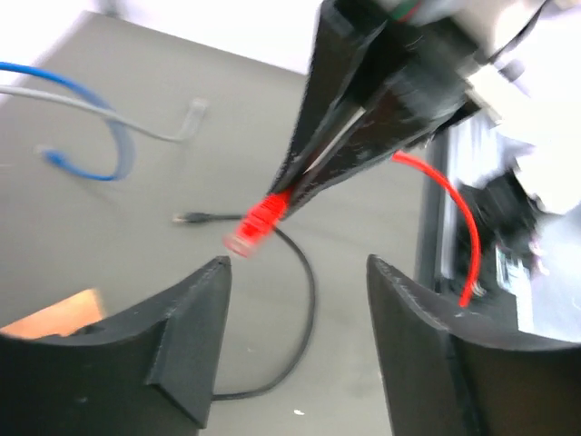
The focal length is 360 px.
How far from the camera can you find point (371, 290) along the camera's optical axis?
0.14 m

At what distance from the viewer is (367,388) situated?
432 millimetres

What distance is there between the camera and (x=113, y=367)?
5.9 cm

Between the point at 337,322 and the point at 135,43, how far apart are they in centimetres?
62.5

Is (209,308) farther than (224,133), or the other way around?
(224,133)

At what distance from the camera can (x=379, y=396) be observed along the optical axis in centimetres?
43.0

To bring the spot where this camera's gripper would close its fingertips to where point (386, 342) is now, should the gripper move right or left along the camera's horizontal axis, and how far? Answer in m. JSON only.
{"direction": "right", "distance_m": 0.029}

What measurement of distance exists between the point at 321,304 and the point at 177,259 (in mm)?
203

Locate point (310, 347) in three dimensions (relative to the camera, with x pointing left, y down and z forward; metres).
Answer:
(-0.020, 0.162, 0.445)

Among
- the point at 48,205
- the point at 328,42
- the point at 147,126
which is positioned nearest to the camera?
the point at 328,42

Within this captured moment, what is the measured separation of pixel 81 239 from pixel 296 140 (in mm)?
420

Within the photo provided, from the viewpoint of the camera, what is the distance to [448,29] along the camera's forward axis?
109 millimetres

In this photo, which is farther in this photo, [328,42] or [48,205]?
[48,205]

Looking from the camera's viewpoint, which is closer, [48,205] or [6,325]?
[6,325]

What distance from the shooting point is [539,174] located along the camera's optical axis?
0.41 meters

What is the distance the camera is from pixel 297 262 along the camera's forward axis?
0.50m

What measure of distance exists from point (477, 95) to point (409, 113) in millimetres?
23

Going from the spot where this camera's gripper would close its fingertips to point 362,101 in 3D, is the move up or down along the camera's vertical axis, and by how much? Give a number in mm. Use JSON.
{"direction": "up", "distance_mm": 70}

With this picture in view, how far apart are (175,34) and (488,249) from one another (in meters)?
0.69

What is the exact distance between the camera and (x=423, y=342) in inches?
3.15

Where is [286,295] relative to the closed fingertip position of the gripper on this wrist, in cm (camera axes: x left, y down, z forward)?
(1.2, 8.3, 32.3)

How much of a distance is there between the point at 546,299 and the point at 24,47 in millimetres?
926

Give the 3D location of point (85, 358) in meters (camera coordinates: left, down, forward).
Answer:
(0.031, 0.021, 0.052)

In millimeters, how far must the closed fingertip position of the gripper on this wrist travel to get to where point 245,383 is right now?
323

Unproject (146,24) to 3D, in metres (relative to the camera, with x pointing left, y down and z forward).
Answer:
(0.318, -0.414, 0.752)

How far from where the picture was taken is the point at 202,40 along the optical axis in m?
0.72

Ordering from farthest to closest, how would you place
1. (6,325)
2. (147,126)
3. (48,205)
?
(147,126) → (48,205) → (6,325)
